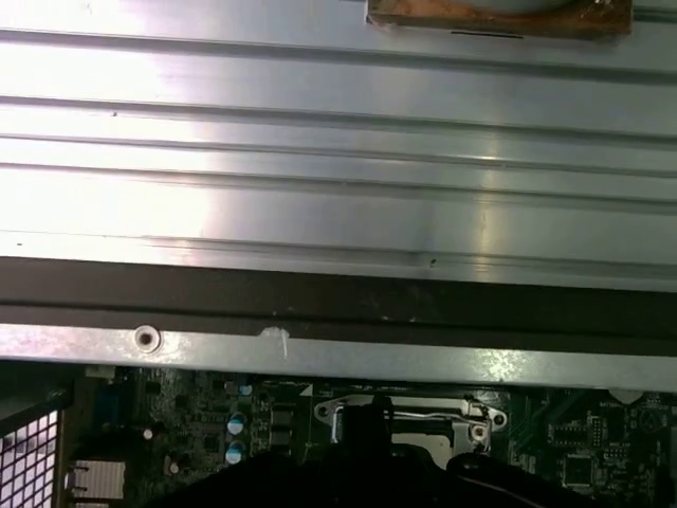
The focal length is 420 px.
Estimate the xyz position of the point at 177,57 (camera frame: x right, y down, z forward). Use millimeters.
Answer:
(-94, -119, 244)

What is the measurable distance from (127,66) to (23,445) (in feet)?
0.67

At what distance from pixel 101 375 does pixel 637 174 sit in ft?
1.05

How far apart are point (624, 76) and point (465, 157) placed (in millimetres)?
108

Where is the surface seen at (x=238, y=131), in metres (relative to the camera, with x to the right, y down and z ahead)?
(-0.058, -0.075, 0.245)

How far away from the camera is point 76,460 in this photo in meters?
0.19

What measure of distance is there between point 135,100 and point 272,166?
0.289ft

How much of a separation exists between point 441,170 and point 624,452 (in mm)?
187

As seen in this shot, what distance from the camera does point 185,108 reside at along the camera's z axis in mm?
244

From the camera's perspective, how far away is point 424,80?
0.816ft

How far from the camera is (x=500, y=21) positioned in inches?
9.69

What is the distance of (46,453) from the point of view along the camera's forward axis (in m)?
0.18

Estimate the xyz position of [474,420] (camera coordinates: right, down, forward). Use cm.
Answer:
(7.3, 8.6, 22.2)

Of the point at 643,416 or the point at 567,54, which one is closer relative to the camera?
the point at 643,416

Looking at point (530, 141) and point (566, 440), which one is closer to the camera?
point (566, 440)

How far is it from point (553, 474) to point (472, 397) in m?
0.06

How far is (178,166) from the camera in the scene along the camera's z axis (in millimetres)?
244

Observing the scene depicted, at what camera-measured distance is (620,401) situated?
225mm

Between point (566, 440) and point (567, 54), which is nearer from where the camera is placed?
point (566, 440)

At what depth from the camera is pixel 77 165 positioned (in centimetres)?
24.0

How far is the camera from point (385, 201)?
24.9 centimetres
